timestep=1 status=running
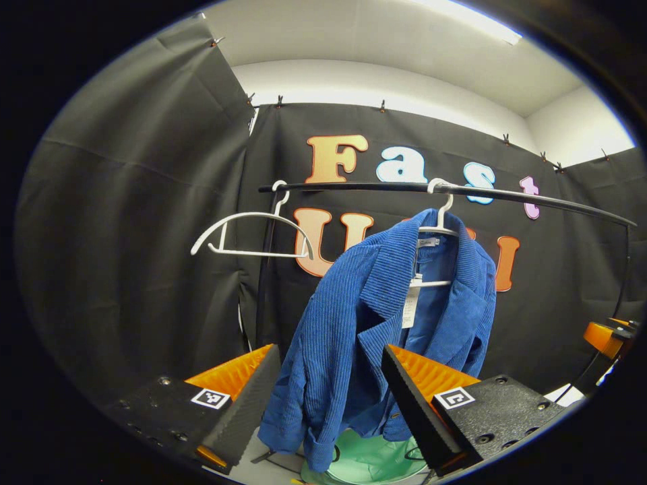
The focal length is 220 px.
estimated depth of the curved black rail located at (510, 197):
25.0 centimeters
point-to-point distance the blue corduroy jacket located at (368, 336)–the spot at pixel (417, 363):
13.4 centimeters
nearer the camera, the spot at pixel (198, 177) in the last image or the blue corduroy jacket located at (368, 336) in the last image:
The blue corduroy jacket located at (368, 336) in the last image
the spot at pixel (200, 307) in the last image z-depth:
74.3 centimeters
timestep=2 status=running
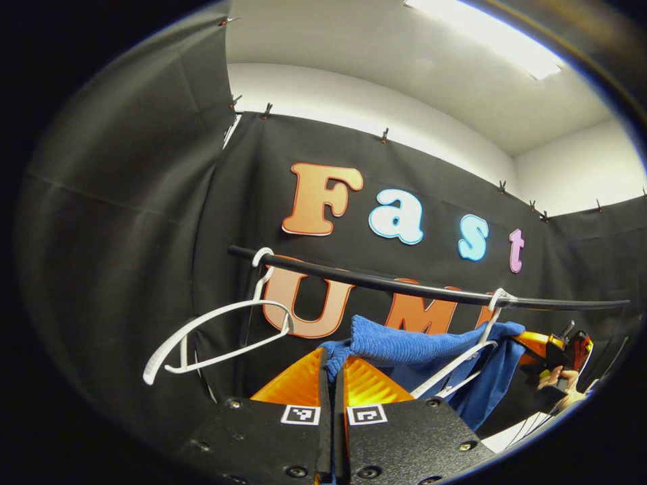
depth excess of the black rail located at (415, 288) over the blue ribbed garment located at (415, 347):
11.1 centimeters
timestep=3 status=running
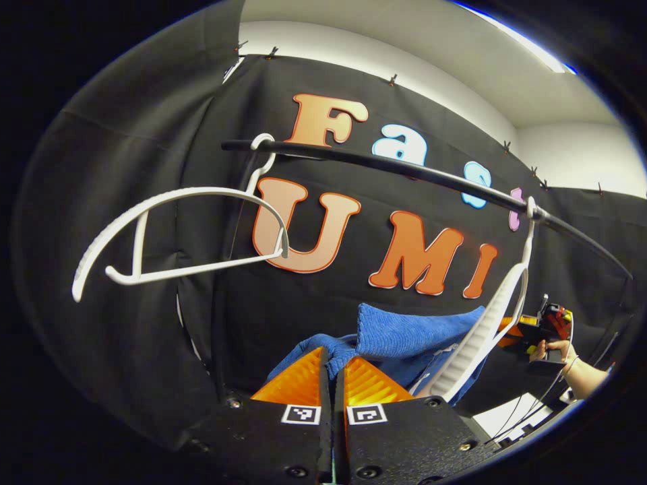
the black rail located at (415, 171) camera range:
20.4 centimeters
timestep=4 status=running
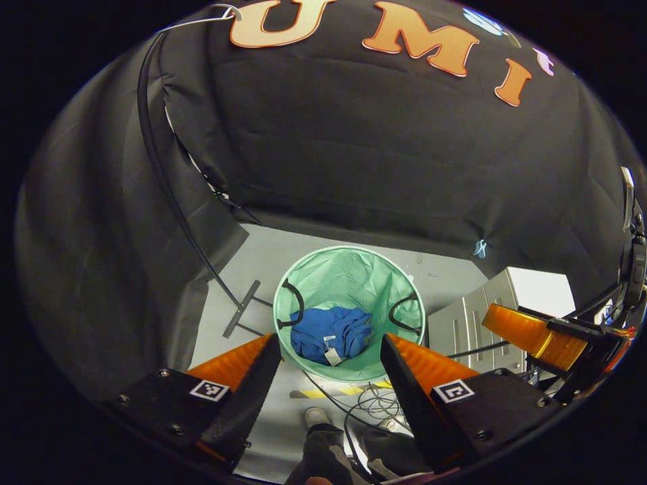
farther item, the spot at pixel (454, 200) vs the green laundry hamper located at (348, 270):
The spot at pixel (454, 200)
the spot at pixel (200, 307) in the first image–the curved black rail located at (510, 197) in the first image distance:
103.4 centimeters
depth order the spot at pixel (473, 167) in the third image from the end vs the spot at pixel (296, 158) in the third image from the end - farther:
The spot at pixel (473, 167) in the third image from the end
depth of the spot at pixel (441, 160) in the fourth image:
72.6 centimeters
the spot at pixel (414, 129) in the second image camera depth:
100.3 centimeters
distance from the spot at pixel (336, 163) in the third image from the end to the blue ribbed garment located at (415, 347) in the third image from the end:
84.2 centimeters
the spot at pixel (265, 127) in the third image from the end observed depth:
82.1 centimeters
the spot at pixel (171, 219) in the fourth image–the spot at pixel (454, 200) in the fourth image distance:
130.0 centimeters
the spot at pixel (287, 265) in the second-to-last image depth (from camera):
71.1 centimeters
